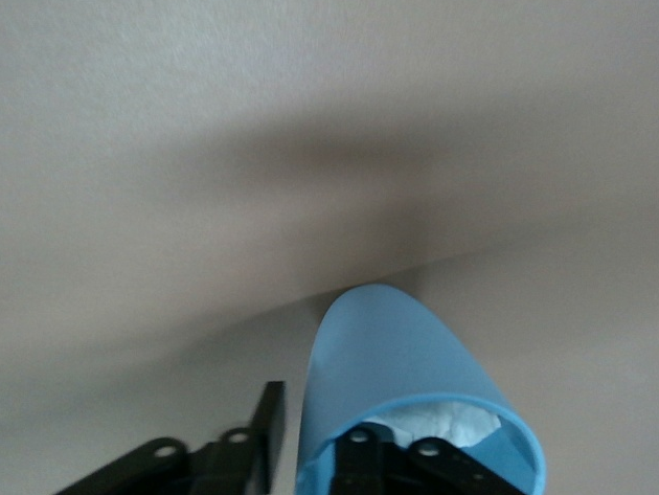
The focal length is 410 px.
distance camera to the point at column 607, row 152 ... 8.1 in
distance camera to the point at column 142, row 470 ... 4.0 in
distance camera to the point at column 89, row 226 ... 7.7 in
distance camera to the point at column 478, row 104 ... 7.5 in
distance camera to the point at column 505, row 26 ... 7.0 in
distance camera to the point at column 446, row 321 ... 9.3 in
